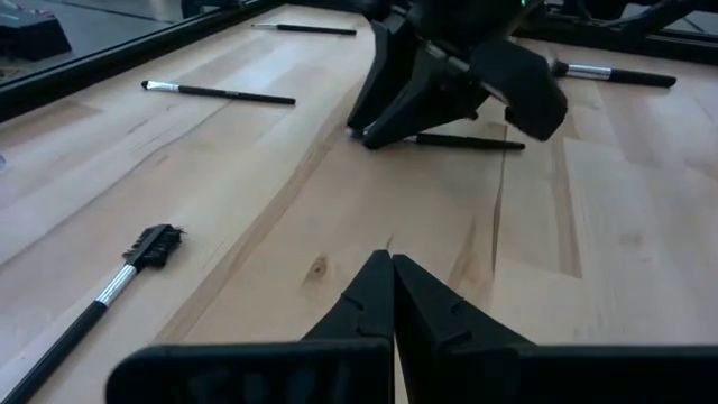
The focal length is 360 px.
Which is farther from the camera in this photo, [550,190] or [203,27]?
[203,27]

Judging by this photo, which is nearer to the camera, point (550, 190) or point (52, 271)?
point (52, 271)

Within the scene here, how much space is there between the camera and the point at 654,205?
9.18 inches

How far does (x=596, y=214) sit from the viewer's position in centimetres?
22.3

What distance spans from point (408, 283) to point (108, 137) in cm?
27.1

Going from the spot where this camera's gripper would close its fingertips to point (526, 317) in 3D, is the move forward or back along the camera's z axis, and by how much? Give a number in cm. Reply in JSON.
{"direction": "forward", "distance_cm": 5.6}

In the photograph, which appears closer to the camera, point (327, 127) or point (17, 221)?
point (17, 221)

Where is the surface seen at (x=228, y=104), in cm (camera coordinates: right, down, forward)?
(-11.4, -8.5, 30.8)

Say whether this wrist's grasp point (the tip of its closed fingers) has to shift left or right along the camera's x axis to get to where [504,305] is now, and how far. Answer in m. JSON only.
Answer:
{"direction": "right", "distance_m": 0.057}

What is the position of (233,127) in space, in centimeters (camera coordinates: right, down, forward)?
(-9.9, -6.0, 28.0)

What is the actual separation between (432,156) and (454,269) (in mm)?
104

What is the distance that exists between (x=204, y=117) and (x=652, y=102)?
1.382ft

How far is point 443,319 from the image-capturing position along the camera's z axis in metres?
0.07

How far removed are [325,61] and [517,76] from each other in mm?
262

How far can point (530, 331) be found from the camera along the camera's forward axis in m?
0.16

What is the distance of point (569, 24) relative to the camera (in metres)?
0.49

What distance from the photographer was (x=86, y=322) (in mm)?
149

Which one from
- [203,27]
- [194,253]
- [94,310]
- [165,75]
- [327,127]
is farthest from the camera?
[203,27]

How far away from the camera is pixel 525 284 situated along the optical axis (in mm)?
180

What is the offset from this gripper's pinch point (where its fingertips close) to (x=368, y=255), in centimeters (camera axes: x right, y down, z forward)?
(-0.7, 0.7, 8.0)

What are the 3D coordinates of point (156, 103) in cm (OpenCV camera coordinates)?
(-17.3, -8.5, 30.3)

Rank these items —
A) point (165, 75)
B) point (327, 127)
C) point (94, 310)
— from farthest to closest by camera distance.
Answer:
point (165, 75) > point (327, 127) > point (94, 310)

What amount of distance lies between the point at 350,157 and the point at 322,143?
0.03 metres

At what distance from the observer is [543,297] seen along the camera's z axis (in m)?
0.17

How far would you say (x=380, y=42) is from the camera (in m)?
0.27

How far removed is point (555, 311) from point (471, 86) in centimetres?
14.0

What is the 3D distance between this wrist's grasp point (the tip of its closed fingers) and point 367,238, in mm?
89
